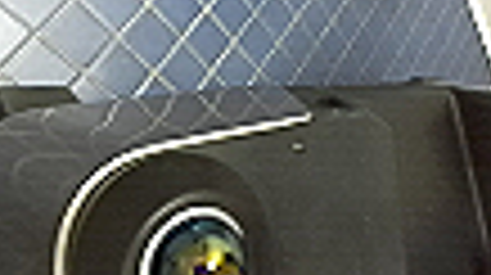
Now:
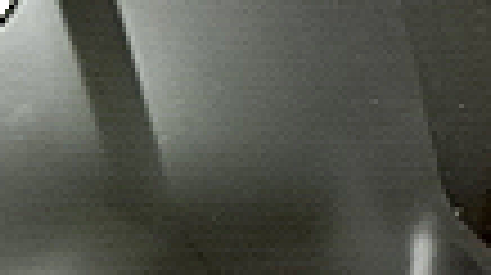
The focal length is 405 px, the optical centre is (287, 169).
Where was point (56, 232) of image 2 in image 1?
out of view
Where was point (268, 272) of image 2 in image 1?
out of view
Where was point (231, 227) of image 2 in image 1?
out of view
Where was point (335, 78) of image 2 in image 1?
out of view
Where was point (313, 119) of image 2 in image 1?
out of view
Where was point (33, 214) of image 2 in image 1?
out of view
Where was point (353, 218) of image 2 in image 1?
out of view
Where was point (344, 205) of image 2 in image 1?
out of view
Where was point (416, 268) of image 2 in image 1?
out of view
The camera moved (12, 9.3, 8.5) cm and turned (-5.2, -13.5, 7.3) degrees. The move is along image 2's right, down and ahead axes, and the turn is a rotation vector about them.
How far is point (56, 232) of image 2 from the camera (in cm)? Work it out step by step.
Match in image 1: out of view, so can't triangulate
Depth by eye: about 13.0 cm
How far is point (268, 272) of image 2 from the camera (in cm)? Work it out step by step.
Match in image 1: out of view, so can't triangulate
Depth by eye: about 16.0 cm
